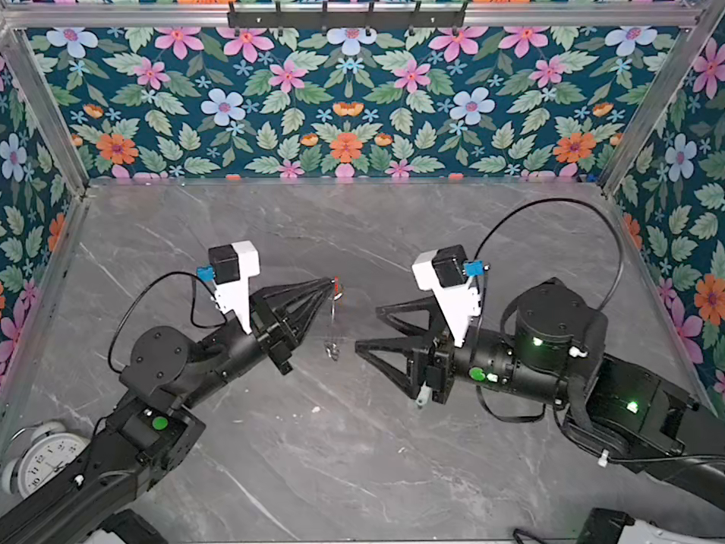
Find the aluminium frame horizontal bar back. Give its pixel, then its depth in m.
(16, 17), 0.945 m
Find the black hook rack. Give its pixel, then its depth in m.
(373, 18), 0.940 m
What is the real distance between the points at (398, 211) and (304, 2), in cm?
47.1
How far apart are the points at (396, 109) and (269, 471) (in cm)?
71.6
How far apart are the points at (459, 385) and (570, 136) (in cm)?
60.1
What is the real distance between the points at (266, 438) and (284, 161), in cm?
59.9
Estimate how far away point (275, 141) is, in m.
1.193
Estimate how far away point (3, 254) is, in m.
1.005
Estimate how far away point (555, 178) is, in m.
1.274
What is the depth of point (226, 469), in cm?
85.5
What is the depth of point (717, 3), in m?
0.921
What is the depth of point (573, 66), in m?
1.053
